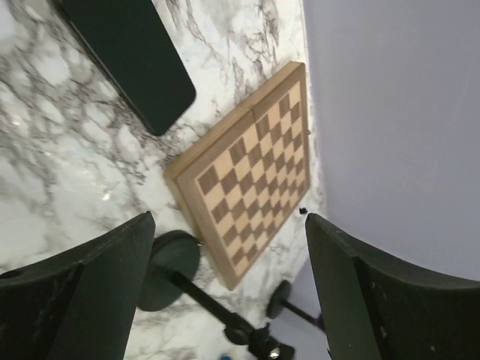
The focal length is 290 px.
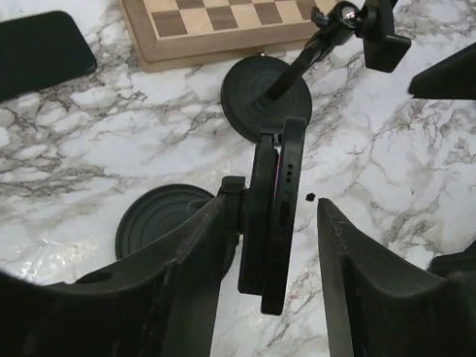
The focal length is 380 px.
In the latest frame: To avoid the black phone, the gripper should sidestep right.
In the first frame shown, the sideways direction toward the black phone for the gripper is left.
